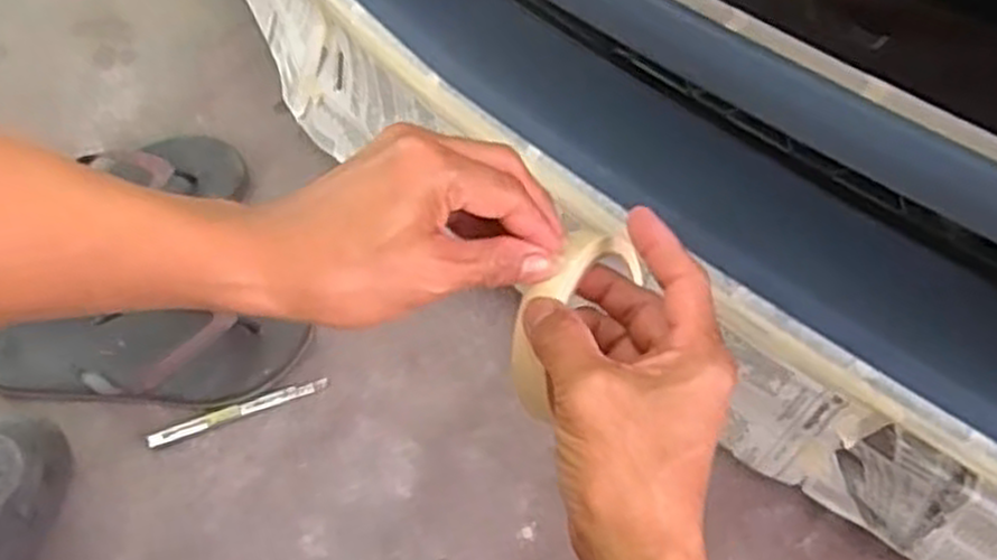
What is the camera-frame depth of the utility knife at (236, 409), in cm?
72.8
